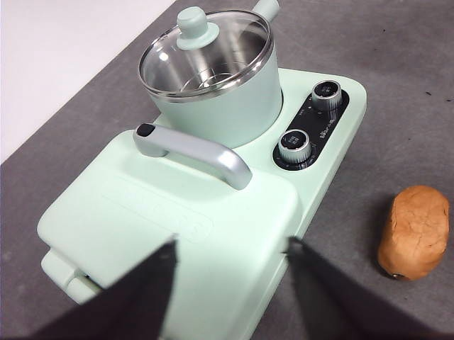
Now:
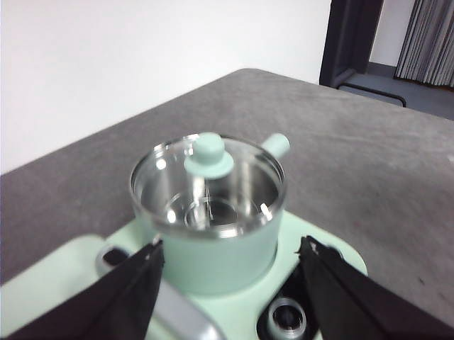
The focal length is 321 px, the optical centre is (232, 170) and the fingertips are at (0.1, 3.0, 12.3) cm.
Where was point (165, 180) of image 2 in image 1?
[173, 72]
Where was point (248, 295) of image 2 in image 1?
[263, 137]
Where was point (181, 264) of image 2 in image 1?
[202, 124]
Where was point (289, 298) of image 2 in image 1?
[295, 129]
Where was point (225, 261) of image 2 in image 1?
[235, 111]
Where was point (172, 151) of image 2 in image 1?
[168, 42]
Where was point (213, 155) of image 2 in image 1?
[197, 25]
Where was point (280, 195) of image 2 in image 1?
[267, 43]
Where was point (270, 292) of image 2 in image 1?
[281, 131]
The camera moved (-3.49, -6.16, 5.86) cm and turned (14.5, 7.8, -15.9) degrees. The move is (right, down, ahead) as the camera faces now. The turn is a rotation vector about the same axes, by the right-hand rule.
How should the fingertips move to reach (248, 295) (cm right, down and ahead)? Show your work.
Match in image 1: (263, 137)
Lens distortion: small
With the camera's turn undone = (263, 137) rotated by (-14.5, -7.8, 15.9) degrees = (216, 222)
Parallax in y = 222 - 295 = -73 px
Pixels from centre = 222 - 170 = 52 px
Depth = (focal length * move down - pixels from centre * move ahead) / parallax = (321 * (-6.16) - 52 * 5.86) / (-73) = (-1977.36 - 304.72) / (-73) = -2282.08 / (-73) = 31.3 cm
Right of the camera = (x - centre x) * depth / focal length = (248 - 232) * 31.3 / 321 = 1.6 cm
Down from the camera = (y - centre y) * depth / focal length = (295 - 170) * 31.3 / 321 = 12.2 cm
Offset = (right, down, depth) - fingertips = (1.6, 12.2, 31.3) - (0.1, 3.0, 12.3) = (1.5, 9.2, 19.0) cm
Between the fingers? no
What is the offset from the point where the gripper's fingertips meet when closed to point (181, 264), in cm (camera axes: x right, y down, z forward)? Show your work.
Match in image 1: (202, 124)
Lens distortion: small
With the camera's turn undone = (202, 124) rotated by (-14.5, -7.8, 15.9) degrees = (161, 192)
Parallax in y = 192 - 264 = -72 px
Pixels from centre = 192 - 170 = 22 px
Depth = (focal length * move down - pixels from centre * move ahead) / parallax = (321 * (-6.16) - 22 * 5.86) / (-72) = (-1977.36 - 128.92) / (-72) = -2106.28 / (-72) = 29.3 cm
Right of the camera = (x - centre x) * depth / focal length = (181 - 232) * 29.3 / 321 = -4.7 cm
Down from the camera = (y - centre y) * depth / focal length = (264 - 170) * 29.3 / 321 = 8.6 cm
Offset = (right, down, depth) - fingertips = (-4.7, 8.6, 29.3) - (0.1, 3.0, 12.3) = (-4.8, 5.6, 17.0) cm
Between the fingers? no
